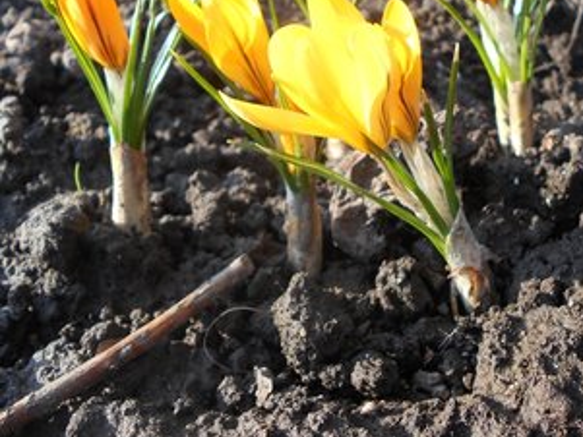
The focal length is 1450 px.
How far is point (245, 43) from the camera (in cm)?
37.3
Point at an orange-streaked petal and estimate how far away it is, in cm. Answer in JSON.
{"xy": [405, 66], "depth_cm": 34.5}
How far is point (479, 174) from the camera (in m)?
0.432
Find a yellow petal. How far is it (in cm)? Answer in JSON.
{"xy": [239, 35], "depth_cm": 37.1}
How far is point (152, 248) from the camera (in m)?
0.419
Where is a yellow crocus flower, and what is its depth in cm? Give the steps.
Location: (343, 76)
Endpoints: (227, 99), (419, 66)
Apparent span = sqrt((419 - 227)**2 + (99 - 66)**2) = 195 px
True span ~ 4.5 cm
Depth = focal length * true span / apparent span = 1450 * 4.5 / 195 = 33.5 cm
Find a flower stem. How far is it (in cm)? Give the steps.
Location: (467, 263)
Endpoints: (460, 207), (479, 308)
Apparent span = sqrt((479 - 460)**2 + (308 - 207)**2) = 103 px
True span ~ 2.7 cm
Depth = focal length * true span / apparent span = 1450 * 2.7 / 103 = 38.0 cm
